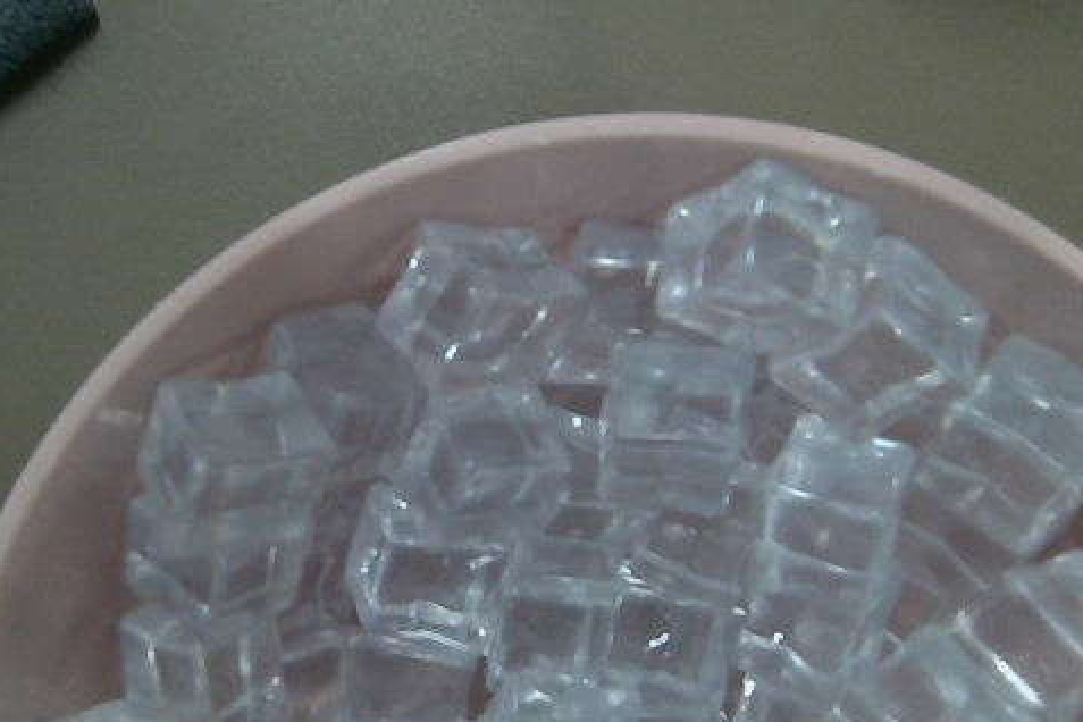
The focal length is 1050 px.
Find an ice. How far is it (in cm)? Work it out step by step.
Position in the image: (764, 253)
Edge pixels: (665, 232), (861, 279)
Size in the image = sqrt((861 - 665)^2 + (279 - 232)^2) = 202 px
Physical size: about 2.9 cm
Depth = focal length * physical size / size in the image = 1050 * 2.9 / 202 = 15.1 cm
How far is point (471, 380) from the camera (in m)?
0.17
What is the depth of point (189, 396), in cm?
15.9
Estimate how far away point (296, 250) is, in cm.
15.1
